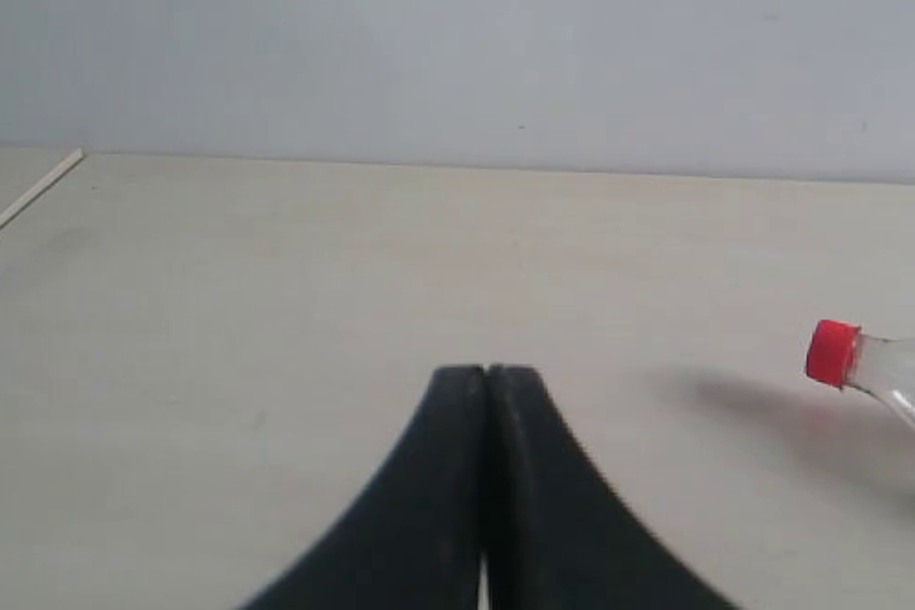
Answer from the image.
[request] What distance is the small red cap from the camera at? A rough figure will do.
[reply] 40 cm
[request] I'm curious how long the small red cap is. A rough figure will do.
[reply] 3 cm
